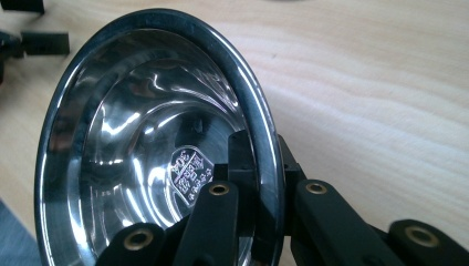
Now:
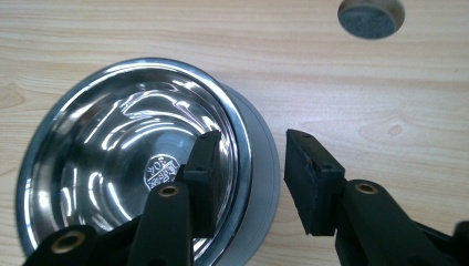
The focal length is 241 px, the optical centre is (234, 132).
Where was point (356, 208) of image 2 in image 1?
on the gripper
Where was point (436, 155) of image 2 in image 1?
out of view
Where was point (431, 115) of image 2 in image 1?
out of view
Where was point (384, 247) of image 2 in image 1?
on the gripper
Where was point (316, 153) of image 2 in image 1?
on the gripper
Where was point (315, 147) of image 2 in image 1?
on the gripper
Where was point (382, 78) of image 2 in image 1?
out of view
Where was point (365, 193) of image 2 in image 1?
on the gripper
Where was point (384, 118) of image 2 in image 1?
out of view
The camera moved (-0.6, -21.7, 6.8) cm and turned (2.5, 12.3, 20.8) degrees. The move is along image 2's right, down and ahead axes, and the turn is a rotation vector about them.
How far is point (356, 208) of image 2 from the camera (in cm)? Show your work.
Match in image 1: it moves with the camera, so can't triangulate
Depth ~ 6.1 cm
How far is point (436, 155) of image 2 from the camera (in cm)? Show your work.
Match in image 1: out of view, so can't triangulate
Depth ~ 15.7 cm
